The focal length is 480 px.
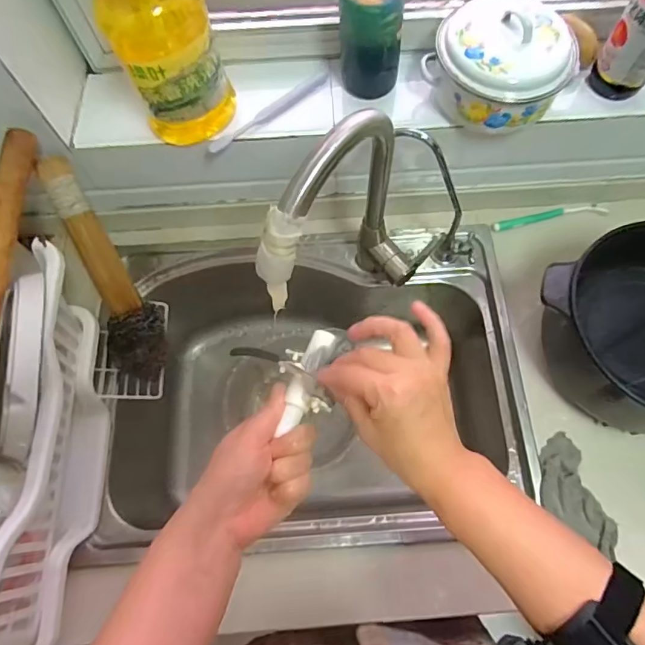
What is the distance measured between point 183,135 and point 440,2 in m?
0.368

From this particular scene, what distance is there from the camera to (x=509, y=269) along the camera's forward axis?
0.709 m

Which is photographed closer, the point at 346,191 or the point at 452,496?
the point at 452,496

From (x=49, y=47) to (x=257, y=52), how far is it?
0.243 m

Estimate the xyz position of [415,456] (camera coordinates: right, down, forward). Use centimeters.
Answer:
(7.0, 10.0, 36.1)

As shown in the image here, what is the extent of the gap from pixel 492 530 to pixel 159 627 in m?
0.228

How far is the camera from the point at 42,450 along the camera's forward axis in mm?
512

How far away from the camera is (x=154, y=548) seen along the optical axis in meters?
0.346

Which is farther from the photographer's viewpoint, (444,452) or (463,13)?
(463,13)

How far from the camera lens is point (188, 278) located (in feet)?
2.855

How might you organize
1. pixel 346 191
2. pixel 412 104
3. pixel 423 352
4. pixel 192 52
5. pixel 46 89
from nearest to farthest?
pixel 423 352 → pixel 192 52 → pixel 46 89 → pixel 412 104 → pixel 346 191

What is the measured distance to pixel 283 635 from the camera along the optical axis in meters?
0.636

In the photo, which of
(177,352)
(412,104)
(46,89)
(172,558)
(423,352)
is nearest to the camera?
(172,558)

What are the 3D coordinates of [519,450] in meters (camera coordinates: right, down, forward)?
(0.255, 0.165, 0.619)

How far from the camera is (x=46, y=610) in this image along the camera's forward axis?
0.535 meters

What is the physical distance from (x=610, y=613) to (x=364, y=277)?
20.68 inches

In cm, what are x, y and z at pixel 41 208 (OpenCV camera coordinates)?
(-40.8, -16.7, 71.8)

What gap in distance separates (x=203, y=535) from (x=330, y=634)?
39.8cm

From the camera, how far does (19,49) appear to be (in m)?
0.528

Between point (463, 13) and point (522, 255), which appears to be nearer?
point (463, 13)

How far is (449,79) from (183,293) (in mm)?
558

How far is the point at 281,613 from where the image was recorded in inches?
19.88

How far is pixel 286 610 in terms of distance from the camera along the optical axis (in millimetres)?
508
